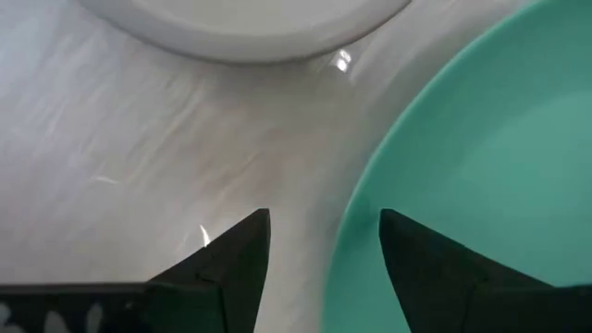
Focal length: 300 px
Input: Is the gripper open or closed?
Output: It is open.
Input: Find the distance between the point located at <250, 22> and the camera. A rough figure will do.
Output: 0.10 m
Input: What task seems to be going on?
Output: The gripper seems to be reaching for the edge of the green object, perhaps to pick it up.
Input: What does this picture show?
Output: A close-up view of two black gripper fingers over a pale, shiny surface, with part of a round-edged green object on the right and part of a white rounded object at the top.
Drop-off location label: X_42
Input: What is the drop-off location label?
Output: X_42
